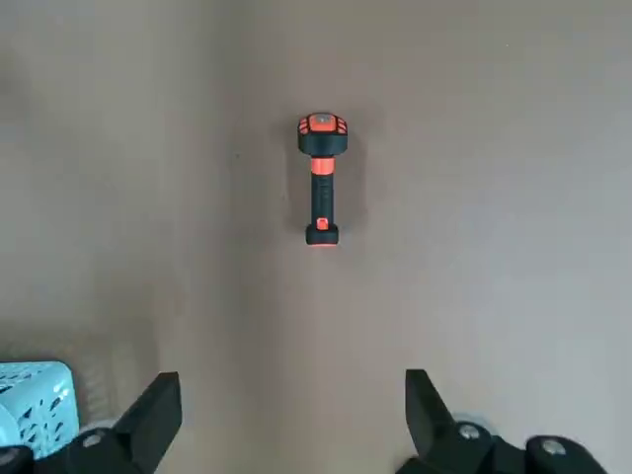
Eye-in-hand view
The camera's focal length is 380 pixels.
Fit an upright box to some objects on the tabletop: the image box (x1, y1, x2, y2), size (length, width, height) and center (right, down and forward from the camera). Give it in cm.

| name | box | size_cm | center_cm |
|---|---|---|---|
| black and orange flashlight | [298, 113, 348, 246] | [18.4, 6.3, 8.3] | [1.0, -8.1, 55.5] |

